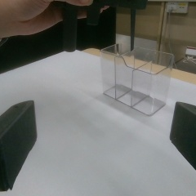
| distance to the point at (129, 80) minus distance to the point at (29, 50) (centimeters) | -55.7 |
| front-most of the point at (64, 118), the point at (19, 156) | point at (19, 156) |
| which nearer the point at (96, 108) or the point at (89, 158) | point at (89, 158) |
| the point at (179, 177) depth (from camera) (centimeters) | 23.0 |
